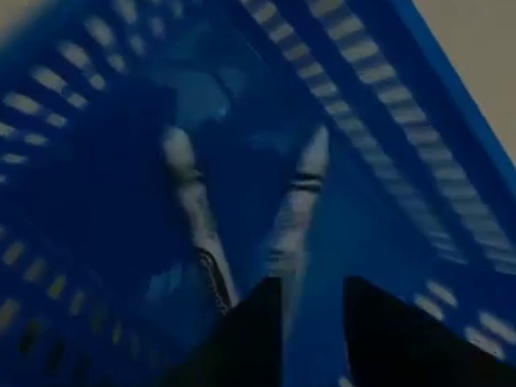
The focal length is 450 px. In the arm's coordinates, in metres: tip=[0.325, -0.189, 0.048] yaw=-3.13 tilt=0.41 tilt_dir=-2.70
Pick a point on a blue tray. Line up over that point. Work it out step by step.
Blue tray: at (483, 213)
Going straight down, the gripper lands at: (256, 251)
Gap right in the image ≈ 0.052 m
Gap up in the image ≈ 0.016 m
Image right, in the arm's axes = (cos(yaw), sin(yaw)) = (cos(-3.13), sin(-3.13)) = (-1.000, -0.012)
Image up, in the arm's axes = (-sin(yaw), cos(yaw)) = (0.012, -1.000)
Move = gap right × image right + gap up × image up = 0.052 × (-1.000, -0.012) + 0.016 × (0.012, -1.000) = (-0.052, -0.017) m
Goal = tip + move = (0.325, -0.189) + (-0.052, -0.017) = (0.273, -0.206) m
Length of the move = √((-0.052)² + (-0.017)²) = 0.055 m
Lined up already (within 0.02 m)? 0.055 ≥ 0.02, so no
